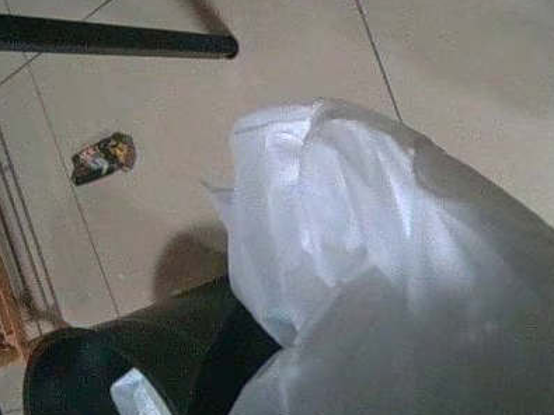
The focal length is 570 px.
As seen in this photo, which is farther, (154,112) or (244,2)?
(154,112)

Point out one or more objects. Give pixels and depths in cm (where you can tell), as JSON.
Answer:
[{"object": "small scrap", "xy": [101, 154], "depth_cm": 85.7}, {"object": "crumpled white plastic bag", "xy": [438, 325]}, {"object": "black table leg", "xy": [44, 31], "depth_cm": 45.7}, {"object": "black bin", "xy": [72, 398], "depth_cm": 73.9}]

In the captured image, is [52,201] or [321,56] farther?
[52,201]

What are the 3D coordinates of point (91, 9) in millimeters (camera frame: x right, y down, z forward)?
(-261, -282, 822)

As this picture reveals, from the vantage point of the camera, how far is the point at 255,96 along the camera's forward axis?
69.8 cm

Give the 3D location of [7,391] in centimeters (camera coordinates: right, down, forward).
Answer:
(-52.6, 36.1, 118.4)

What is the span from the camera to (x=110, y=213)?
2.984 feet

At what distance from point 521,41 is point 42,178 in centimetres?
78.5

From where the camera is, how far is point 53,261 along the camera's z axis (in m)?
1.030

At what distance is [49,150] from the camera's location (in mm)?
959

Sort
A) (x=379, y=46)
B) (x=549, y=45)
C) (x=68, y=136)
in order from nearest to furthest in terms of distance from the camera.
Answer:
1. (x=549, y=45)
2. (x=379, y=46)
3. (x=68, y=136)

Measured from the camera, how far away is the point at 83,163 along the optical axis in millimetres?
883

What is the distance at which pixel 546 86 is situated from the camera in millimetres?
519

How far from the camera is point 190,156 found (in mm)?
783

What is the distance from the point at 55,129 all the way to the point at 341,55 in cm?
52.9

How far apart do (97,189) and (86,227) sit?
7.7 cm

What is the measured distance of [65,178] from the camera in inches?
37.51

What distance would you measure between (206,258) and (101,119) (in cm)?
26.6
